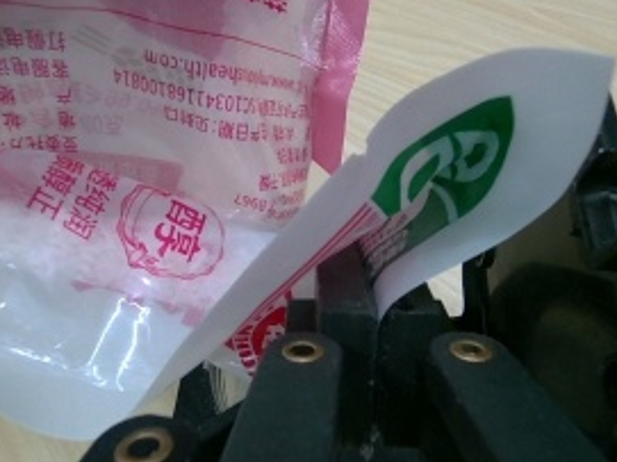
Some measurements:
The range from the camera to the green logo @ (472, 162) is 7.4 centimeters.
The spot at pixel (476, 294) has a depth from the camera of 11.9 centimeters.
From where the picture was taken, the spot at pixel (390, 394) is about 8.1 centimeters away.
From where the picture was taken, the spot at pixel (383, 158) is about 8.0 centimeters away.
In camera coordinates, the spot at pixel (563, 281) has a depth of 7.8 centimeters.
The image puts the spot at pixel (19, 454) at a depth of 23.1 centimeters.
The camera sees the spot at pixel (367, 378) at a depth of 7.9 centimeters.
